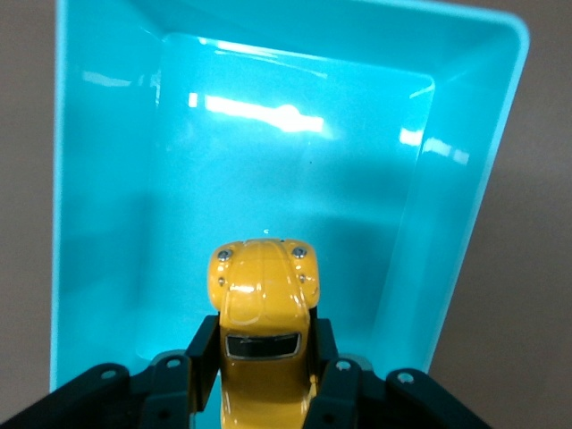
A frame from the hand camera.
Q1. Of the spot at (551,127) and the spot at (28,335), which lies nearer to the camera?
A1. The spot at (551,127).

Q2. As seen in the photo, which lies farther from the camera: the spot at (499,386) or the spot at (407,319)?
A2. The spot at (499,386).

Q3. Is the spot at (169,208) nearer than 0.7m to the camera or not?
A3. Yes.

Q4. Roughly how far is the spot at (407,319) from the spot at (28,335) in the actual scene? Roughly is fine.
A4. Approximately 0.36m.

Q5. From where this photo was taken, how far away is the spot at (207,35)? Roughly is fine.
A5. Approximately 0.27m.

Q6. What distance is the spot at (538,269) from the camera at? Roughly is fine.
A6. Approximately 0.29m.

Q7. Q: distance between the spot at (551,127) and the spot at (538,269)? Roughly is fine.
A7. Approximately 0.12m.

